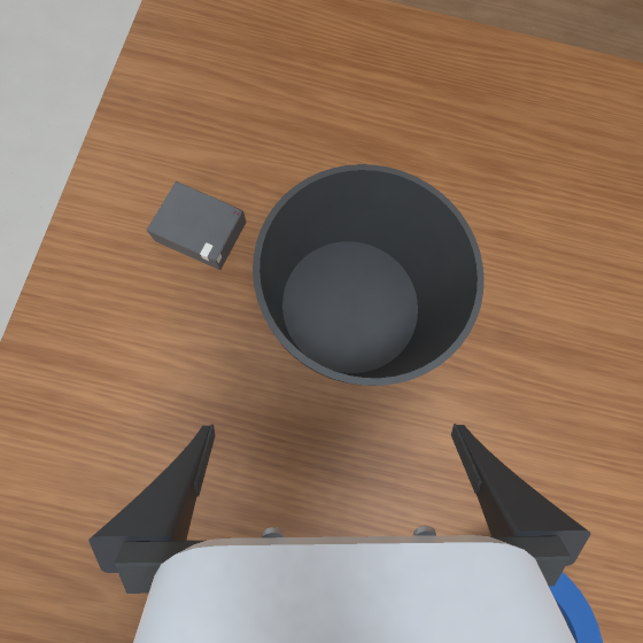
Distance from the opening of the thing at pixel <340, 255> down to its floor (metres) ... 0.073
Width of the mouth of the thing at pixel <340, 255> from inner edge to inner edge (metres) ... 0.114
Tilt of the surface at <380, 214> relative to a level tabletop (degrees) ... 82
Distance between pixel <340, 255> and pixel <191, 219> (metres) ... 0.105
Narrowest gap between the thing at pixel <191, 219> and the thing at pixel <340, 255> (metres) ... 0.039
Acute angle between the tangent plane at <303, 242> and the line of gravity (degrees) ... 9
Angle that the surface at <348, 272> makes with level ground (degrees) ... 0
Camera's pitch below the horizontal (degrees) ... 76
